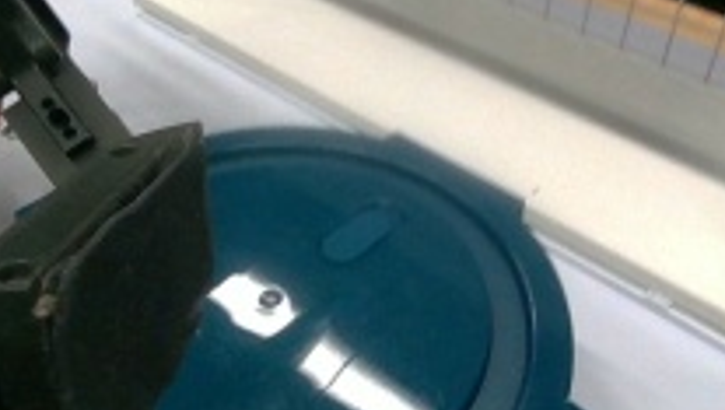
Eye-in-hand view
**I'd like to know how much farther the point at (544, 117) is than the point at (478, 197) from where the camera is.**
0.134m

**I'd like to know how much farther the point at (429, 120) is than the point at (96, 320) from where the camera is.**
0.286m

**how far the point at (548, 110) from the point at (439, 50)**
0.075m

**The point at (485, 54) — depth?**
0.406m

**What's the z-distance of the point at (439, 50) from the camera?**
0.407m

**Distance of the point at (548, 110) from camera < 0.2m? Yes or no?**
No

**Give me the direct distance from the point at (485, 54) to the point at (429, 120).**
0.075m

